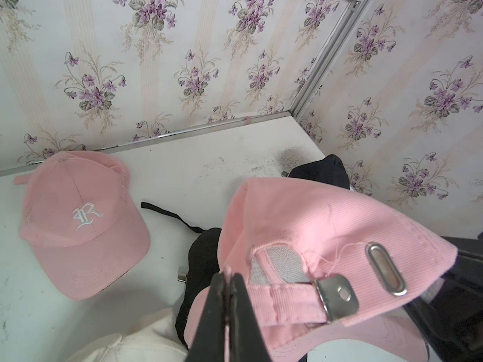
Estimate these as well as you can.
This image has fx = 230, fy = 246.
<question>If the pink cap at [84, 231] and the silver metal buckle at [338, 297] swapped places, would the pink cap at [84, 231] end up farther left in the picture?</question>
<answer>no</answer>
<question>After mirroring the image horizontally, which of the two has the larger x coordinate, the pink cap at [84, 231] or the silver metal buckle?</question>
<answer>the pink cap</answer>
